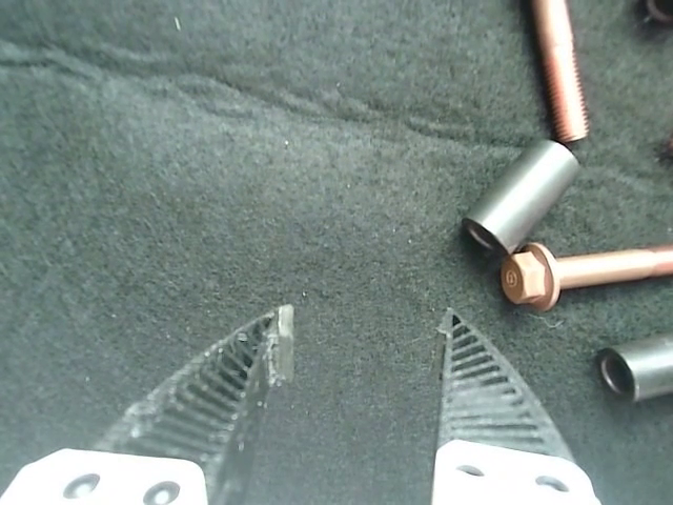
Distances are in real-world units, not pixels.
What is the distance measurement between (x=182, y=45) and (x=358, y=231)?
74mm

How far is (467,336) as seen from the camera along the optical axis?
114mm

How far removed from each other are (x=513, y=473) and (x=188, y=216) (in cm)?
10.3

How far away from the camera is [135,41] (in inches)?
5.37

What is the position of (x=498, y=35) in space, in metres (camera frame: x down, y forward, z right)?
(-0.064, 0.145, 0.052)

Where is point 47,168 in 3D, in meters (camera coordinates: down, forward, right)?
(-0.021, 0.135, -0.078)

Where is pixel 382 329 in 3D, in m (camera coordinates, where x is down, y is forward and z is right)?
(0.025, 0.143, 0.017)

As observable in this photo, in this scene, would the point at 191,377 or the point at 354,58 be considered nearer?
the point at 191,377

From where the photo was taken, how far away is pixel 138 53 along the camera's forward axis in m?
0.14

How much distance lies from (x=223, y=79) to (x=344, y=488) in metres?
0.12

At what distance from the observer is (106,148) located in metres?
0.14

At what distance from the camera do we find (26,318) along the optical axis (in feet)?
0.44

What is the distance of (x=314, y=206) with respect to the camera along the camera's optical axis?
0.14 meters

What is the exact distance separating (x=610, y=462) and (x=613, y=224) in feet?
0.24

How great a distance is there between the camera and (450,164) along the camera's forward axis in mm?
145

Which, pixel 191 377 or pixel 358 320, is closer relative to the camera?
pixel 191 377

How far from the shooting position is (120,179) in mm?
136

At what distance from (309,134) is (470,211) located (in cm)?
5.2

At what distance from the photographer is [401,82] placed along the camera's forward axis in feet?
0.47

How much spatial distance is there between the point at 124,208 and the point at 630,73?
0.521ft
